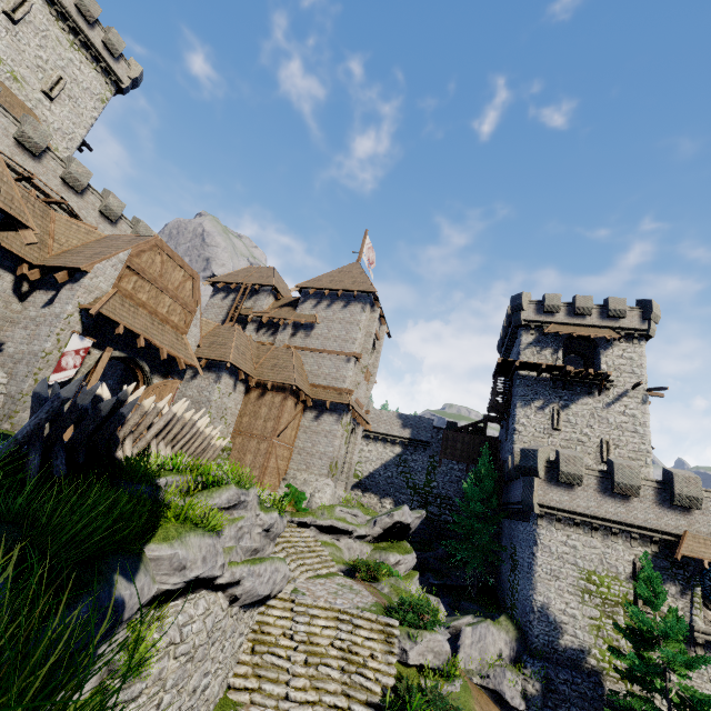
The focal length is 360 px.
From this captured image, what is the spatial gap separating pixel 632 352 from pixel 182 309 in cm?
3443

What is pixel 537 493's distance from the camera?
22703 mm

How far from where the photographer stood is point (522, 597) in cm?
2236

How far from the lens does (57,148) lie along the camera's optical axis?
29.0m

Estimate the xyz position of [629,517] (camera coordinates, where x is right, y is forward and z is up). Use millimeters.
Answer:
(16321, 21188, -9634)

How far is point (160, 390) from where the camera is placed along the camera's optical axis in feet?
53.6

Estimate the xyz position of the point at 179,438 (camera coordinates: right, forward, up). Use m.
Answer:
(-5.71, 11.53, -2.68)

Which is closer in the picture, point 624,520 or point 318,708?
point 318,708

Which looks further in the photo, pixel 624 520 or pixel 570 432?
pixel 570 432

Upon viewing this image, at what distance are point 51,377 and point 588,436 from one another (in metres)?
33.8

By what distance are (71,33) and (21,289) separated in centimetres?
2999

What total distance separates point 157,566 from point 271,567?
5.05 m

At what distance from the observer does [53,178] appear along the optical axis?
24391mm

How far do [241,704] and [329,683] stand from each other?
8.53 ft

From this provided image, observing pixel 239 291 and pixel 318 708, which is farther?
pixel 239 291

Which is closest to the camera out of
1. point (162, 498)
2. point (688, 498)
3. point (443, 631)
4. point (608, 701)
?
point (162, 498)

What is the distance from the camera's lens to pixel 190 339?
60.3 feet

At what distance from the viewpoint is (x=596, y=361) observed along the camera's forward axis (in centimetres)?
3109

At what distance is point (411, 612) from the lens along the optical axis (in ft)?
46.4

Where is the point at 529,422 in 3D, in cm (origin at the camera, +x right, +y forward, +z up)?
(1460, 2986, -565)

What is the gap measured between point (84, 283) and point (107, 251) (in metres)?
2.06

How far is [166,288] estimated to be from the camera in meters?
16.6

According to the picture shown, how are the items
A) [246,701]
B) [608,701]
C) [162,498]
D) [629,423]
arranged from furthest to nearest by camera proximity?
[629,423] → [608,701] → [246,701] → [162,498]
